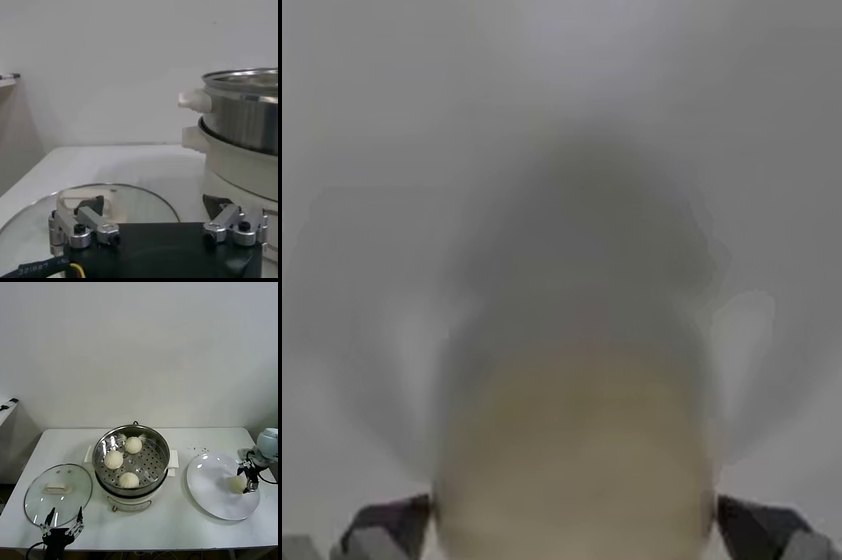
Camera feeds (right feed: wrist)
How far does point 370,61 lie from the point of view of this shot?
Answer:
23.4 cm
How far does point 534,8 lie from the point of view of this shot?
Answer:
23.7 cm
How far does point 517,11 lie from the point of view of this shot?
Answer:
23.7 cm
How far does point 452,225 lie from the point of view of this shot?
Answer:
23.7 cm
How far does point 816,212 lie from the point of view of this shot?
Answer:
24.3 cm
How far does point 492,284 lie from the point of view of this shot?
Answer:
23.9 cm
